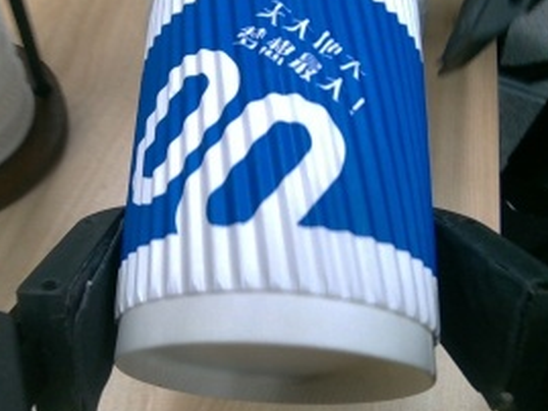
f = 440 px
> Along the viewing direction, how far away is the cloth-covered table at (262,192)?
I don't see any cloth-covered table in this image.
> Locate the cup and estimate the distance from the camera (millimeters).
(274,171), 60 mm
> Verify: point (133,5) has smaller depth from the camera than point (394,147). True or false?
False.
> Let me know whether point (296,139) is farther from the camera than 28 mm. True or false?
True.
